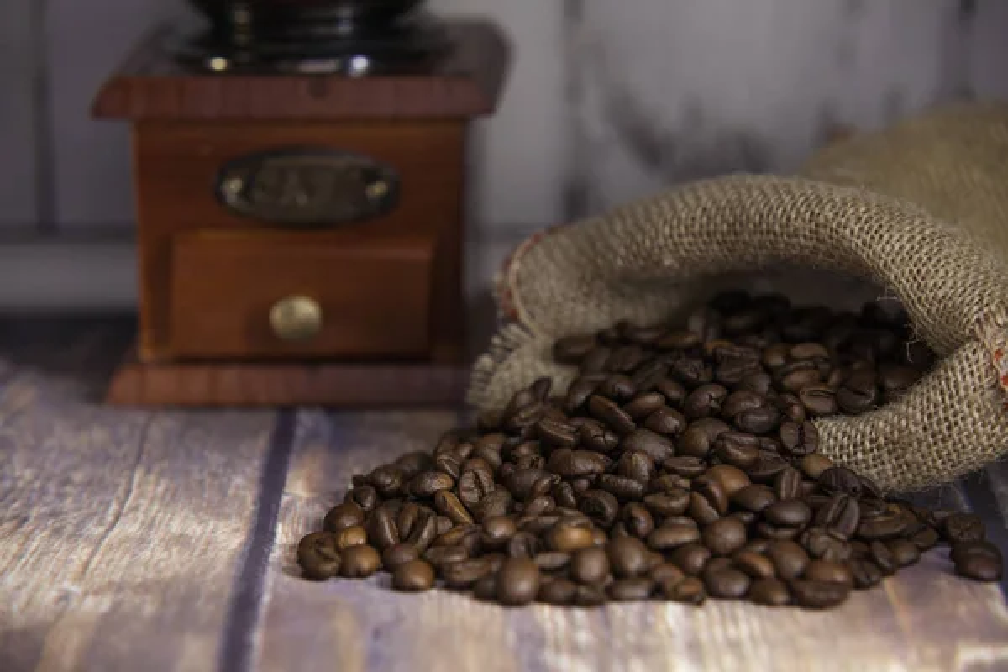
* **lens-to-roasted coffee bean at pixel <819, 593> distance:** 51.5 cm
* **farther from viewpoint the metal nameplate on grinder vs the surface at <409, 567>:** the metal nameplate on grinder
* **camera range to the surface at <756, 323>:** 60.1 cm
* **the grinder drawer depth:** 64.1 cm
* **spatial distance the grinder drawer at pixel <301, 296> to the roasted coffee bean at pixel <819, 593>:** 19.1 cm
